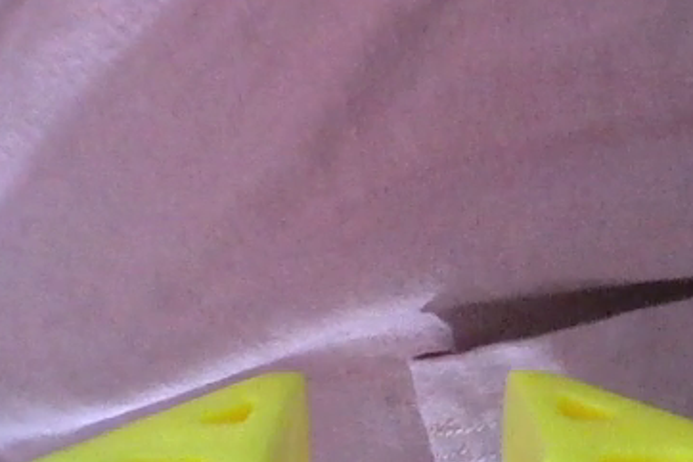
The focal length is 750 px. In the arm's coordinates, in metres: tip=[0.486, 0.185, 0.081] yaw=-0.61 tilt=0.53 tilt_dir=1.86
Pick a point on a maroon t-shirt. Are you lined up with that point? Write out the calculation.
Maroon t-shirt: pixel (554, 48)
Where the gripper would land: (536, 262)
Gap right in the image: about 0.003 m
Gap up in the image: about 0.043 m
Image right, in the arm's axes = (cos(yaw), sin(yaw)) = (cos(-0.61), sin(-0.61)) = (0.820, -0.573)
Image up, in the arm's axes = (-sin(yaw), cos(yaw)) = (0.573, 0.820)
Move = gap right * image right + gap up * image up = 0.003 * (0.820, -0.573) + 0.043 * (0.573, 0.820) = (0.027, 0.034) m
Goal = tip + move = (0.486, 0.185) + (0.027, 0.034) = (0.513, 0.219) m
Length of the move = sqrt(0.027^2 + 0.034^2) = 0.043 m
Lined up (within 0.02 m)? 0.043 >= 0.02, so no
